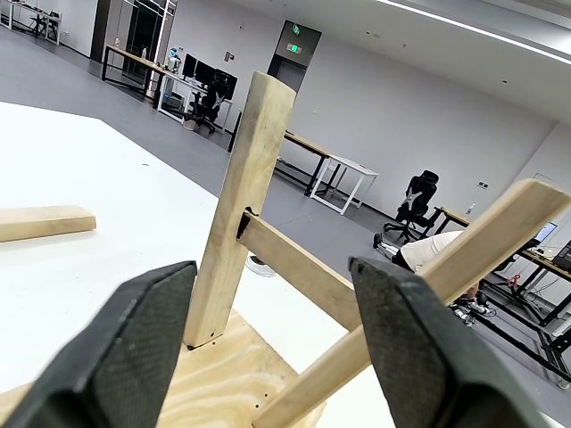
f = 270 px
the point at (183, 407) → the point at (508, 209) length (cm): 21.5
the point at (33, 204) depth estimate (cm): 32.2
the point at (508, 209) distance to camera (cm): 11.0
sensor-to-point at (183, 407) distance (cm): 18.2
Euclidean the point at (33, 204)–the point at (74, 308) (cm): 17.9
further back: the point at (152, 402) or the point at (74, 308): point at (74, 308)
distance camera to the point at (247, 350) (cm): 23.8
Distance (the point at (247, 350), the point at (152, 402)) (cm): 18.0
